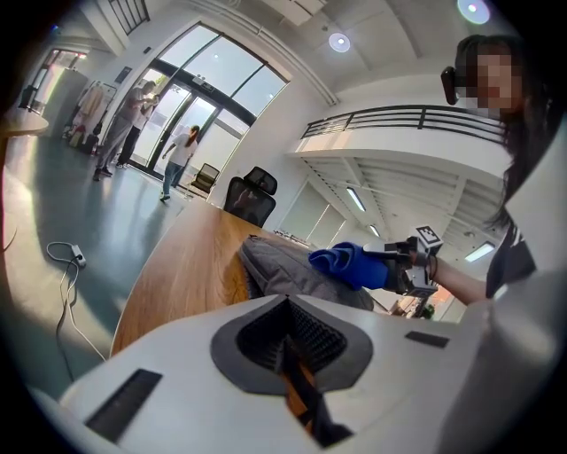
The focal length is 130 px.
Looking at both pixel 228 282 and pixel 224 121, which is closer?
pixel 228 282

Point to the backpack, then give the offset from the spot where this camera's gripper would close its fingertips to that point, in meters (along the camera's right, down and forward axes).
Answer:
(283,270), offset (-0.012, 0.034, 0.162)

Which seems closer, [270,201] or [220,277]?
[220,277]

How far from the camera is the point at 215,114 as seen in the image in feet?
8.760

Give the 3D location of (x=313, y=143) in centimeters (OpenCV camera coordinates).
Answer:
(62.9, -194.8, 274.1)

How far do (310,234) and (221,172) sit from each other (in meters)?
3.786

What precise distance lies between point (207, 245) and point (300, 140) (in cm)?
380.8

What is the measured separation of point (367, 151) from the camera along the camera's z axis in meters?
1.661

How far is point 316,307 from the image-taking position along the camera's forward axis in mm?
86

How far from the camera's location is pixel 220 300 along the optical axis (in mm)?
230

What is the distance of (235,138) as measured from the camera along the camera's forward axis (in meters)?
3.161

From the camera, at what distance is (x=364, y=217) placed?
479.3 centimetres

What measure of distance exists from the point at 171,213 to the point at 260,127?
303.8 centimetres

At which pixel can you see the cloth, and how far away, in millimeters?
(349, 263), 262 millimeters

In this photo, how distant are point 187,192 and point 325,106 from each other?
5042 mm

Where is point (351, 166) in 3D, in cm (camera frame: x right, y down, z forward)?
(133.4, -126.1, 243.0)

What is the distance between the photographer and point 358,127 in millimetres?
2118

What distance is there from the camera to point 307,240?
528.5cm

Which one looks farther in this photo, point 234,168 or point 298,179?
point 298,179
